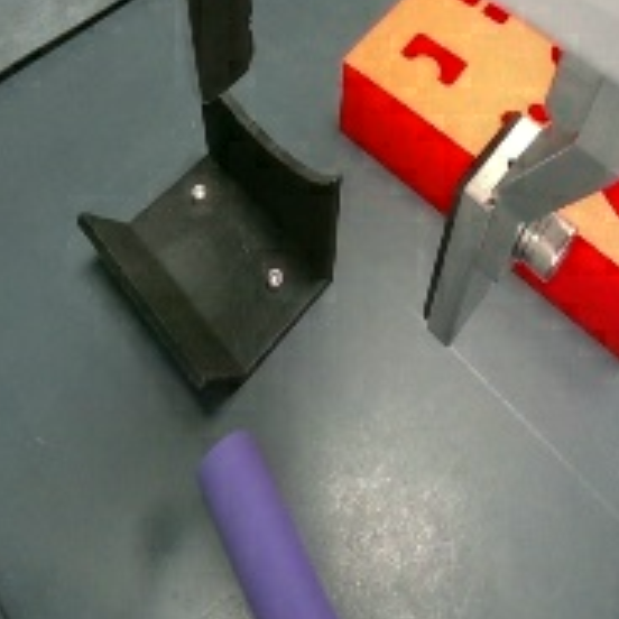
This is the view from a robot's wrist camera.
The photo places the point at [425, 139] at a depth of 35 centimeters.
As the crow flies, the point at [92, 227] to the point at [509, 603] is 28 centimeters.
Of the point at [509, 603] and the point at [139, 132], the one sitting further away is the point at [139, 132].
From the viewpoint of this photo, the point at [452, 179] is 35 centimeters away.
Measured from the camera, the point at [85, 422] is 30 centimeters away.
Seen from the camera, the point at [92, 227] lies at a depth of 31 centimeters.
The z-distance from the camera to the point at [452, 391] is 31 centimeters.
